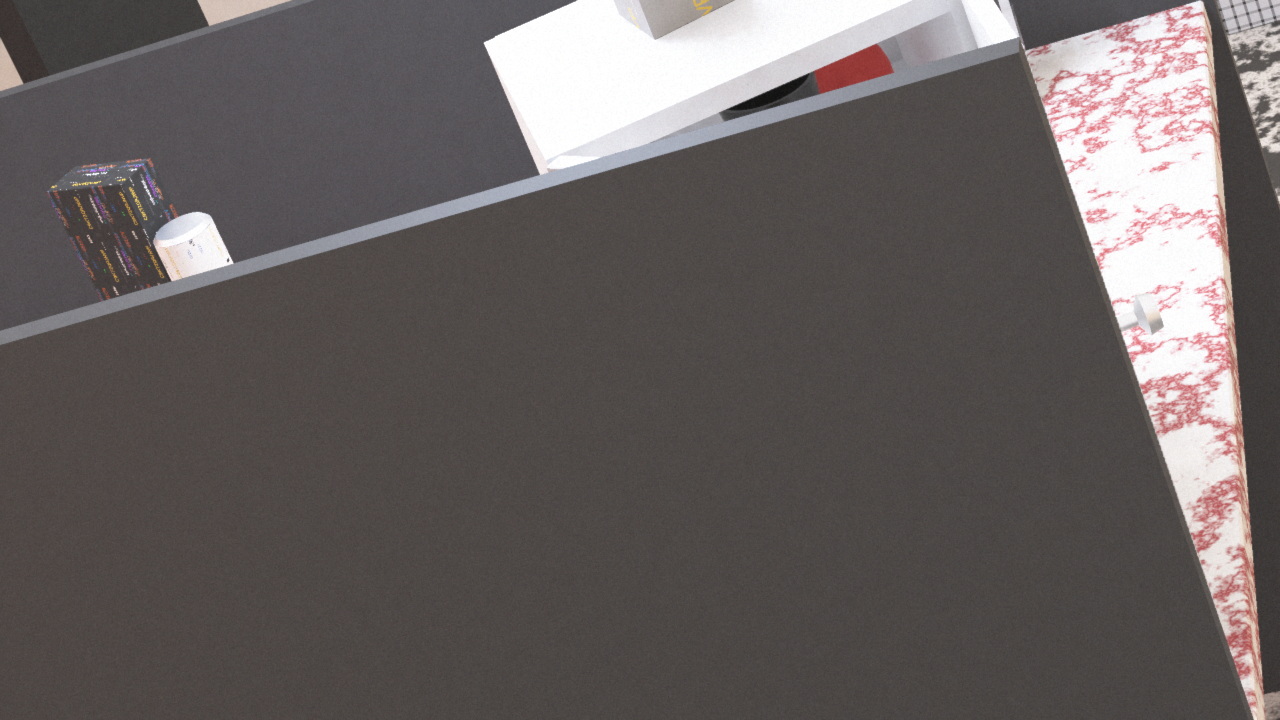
Query: I want to know how far the spot at pixel x=1005, y=13 is from the camera. Use m. Answer in JSON.
Result: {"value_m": 2.84}
Query: What's the depth to the spot at pixel x=591, y=137? Use m. Answer in JSON.
Result: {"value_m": 2.03}
Query: Which is at less depth: the spot at pixel x=91, y=171 or the spot at pixel x=602, y=22? Answer in JSON.
Result: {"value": "spot at pixel x=602, y=22"}
Query: i need the depth for the spot at pixel x=1246, y=242
Use m. Answer in JSON.
Result: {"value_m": 3.06}
Query: How far apart, point to point, are the spot at pixel x=602, y=22 and the spot at pixel x=849, y=453? Use m. Answer in JSON.
Result: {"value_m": 0.50}
Query: Does the gap between the lens and the spot at pixel x=135, y=216 exceed 6.8 metres? Answer in JSON.
Result: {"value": false}
Query: For the log: distance between the spot at pixel x=91, y=171 and the spot at pixel x=1005, y=13? Use m. Answer in JSON.
Result: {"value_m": 0.81}
